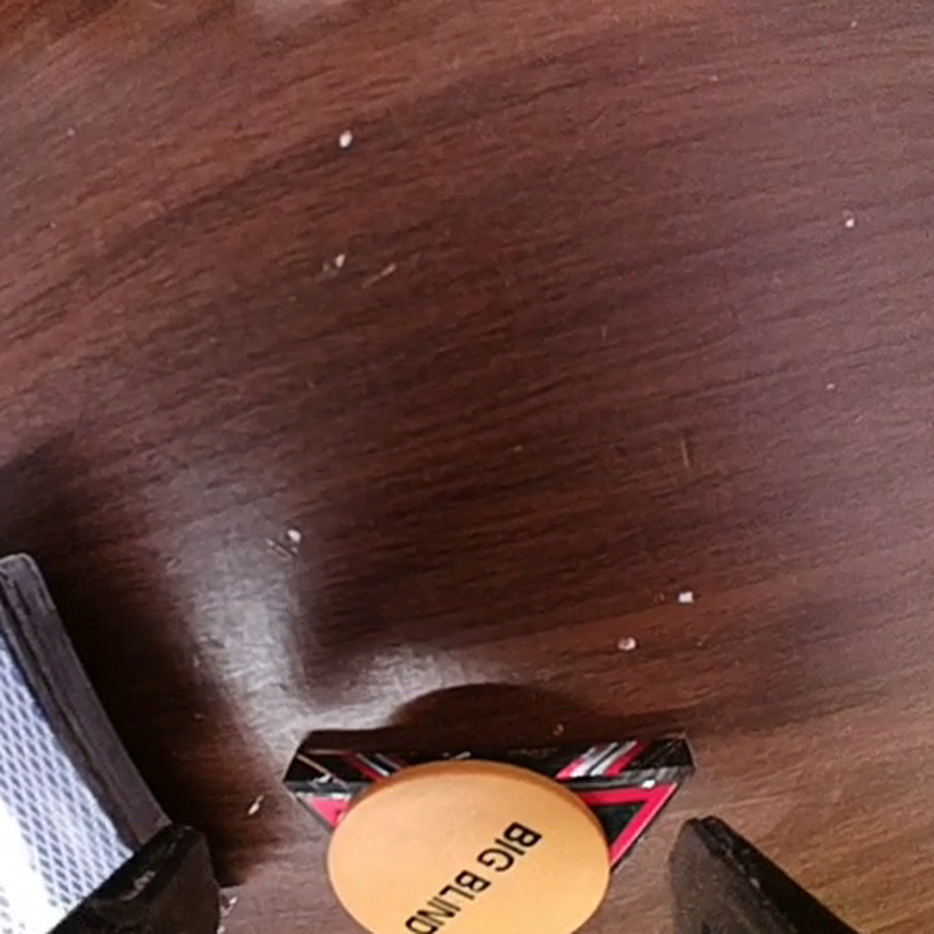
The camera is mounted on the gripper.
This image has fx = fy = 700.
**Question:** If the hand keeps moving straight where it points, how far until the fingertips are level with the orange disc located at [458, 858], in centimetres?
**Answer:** 0.9 centimetres

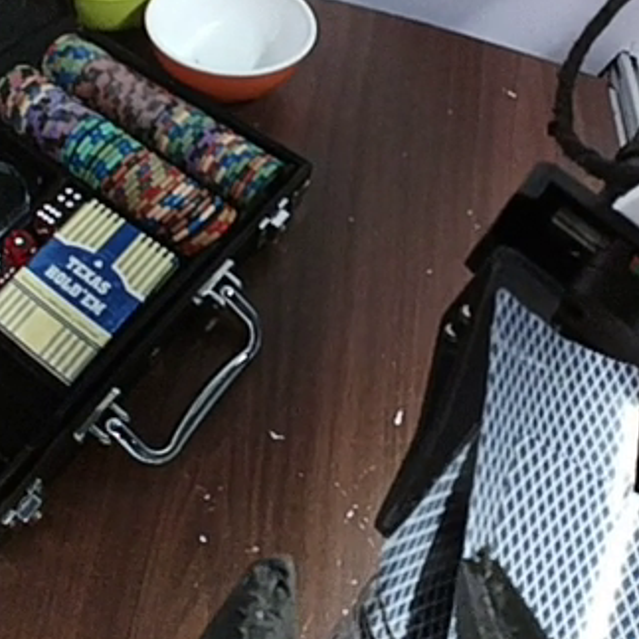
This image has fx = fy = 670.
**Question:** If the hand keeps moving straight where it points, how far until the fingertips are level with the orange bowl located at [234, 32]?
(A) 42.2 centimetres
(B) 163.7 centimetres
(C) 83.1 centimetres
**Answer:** A

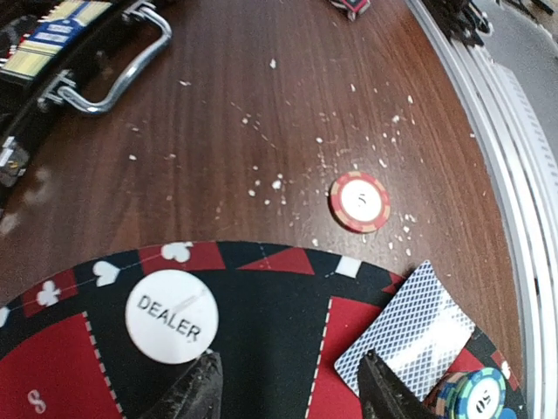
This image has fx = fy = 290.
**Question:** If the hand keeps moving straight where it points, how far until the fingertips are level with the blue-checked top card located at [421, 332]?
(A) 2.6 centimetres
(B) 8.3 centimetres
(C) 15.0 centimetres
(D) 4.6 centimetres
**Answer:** D

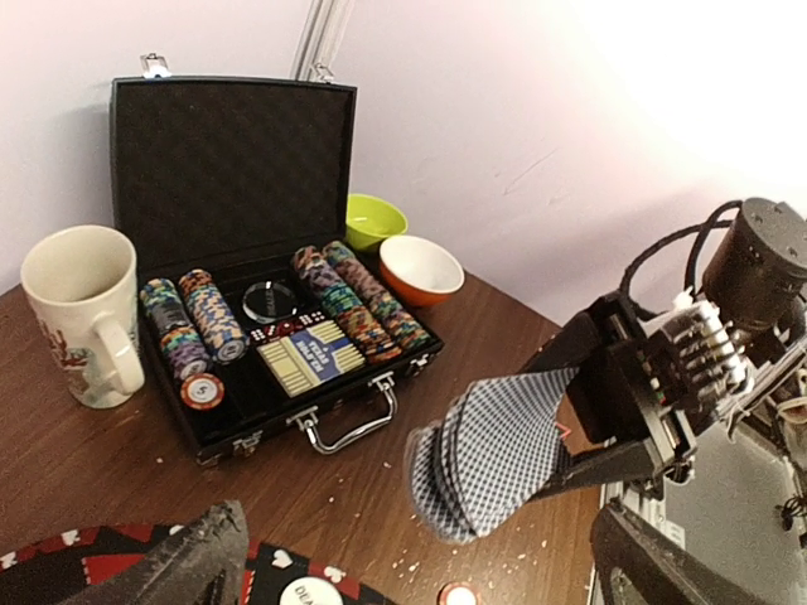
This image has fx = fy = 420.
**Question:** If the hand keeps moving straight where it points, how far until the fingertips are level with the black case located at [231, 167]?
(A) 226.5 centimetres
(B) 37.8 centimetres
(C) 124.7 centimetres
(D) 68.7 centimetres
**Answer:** B

